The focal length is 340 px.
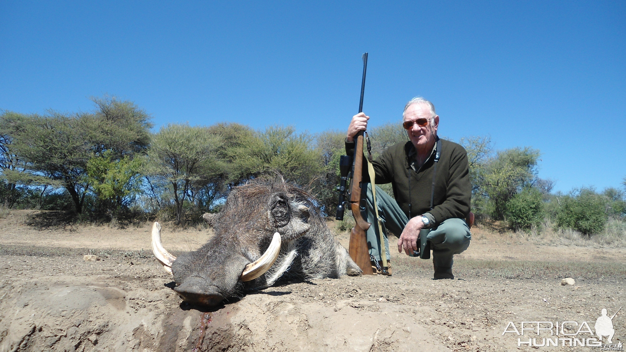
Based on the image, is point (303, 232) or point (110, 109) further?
point (110, 109)

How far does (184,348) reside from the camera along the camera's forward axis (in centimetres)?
214

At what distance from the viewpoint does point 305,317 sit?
2322mm

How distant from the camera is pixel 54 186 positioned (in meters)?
16.9

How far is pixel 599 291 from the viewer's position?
129 inches

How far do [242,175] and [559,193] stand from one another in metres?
26.3

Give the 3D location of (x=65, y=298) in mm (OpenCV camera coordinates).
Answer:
(-1722, 850, 2336)

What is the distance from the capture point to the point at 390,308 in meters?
2.47

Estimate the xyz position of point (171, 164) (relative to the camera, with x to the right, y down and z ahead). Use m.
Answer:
(-7.54, -0.64, 17.89)

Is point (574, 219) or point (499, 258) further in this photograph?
point (574, 219)

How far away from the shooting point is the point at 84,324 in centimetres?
221

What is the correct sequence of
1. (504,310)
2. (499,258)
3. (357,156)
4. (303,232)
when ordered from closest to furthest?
(504,310)
(303,232)
(357,156)
(499,258)

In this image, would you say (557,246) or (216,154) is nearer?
(557,246)

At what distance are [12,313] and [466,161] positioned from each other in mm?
4292

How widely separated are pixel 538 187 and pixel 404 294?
1164 inches

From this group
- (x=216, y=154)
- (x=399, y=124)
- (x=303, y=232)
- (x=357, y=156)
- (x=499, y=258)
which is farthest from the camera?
(x=399, y=124)

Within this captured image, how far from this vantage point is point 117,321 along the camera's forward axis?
7.44 ft

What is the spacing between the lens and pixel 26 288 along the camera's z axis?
2.49 m

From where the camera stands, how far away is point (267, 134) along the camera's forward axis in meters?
18.5

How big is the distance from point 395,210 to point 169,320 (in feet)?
9.87

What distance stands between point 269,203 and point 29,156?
19.2 metres

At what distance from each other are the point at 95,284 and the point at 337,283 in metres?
2.11

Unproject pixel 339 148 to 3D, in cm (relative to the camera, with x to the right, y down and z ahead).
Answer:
(172, -179, 2209)
